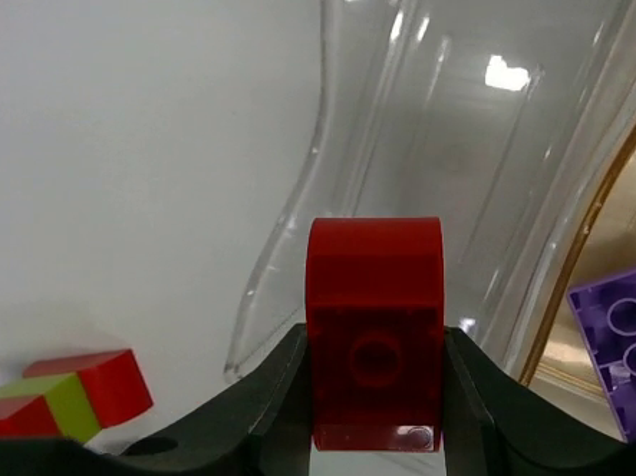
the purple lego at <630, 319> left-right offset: right 3 in
